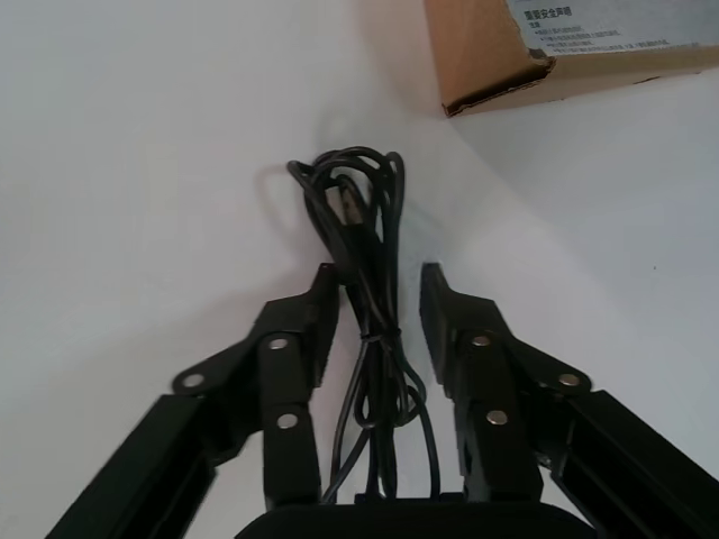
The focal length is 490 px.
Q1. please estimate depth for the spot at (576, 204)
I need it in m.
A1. It's roughly 0.245 m from the lens.

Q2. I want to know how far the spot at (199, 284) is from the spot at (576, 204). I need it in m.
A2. Just about 0.183 m.

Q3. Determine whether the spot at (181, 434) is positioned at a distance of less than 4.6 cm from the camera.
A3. Nope

